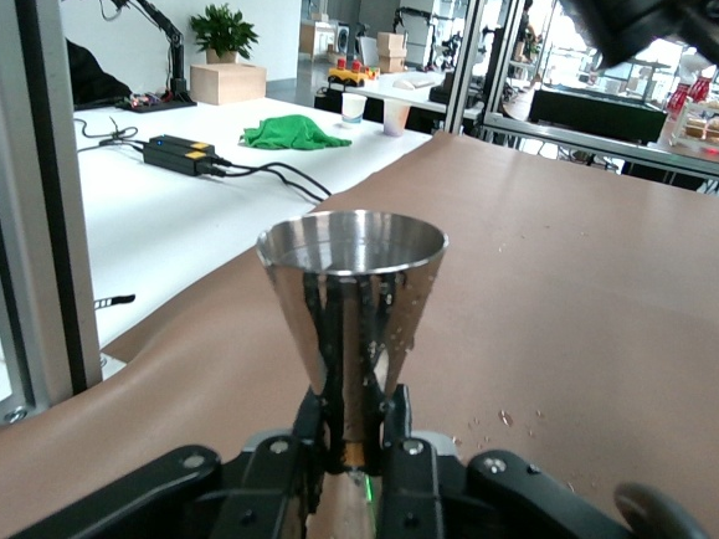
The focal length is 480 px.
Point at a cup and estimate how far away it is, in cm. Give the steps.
Location: (396, 109)
Endpoints: (396, 101), (396, 135)
Span in pixels = 135 - 101 = 34 px
True span ≈ 9.1 cm
Distance from the camera = focal length * true span / span in pixels = 480 * 9.1 / 34 = 128.5 cm
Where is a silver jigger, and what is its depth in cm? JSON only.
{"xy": [352, 275], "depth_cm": 10.0}
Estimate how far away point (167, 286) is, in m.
0.488
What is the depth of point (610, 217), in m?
0.905
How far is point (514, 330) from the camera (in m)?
0.502
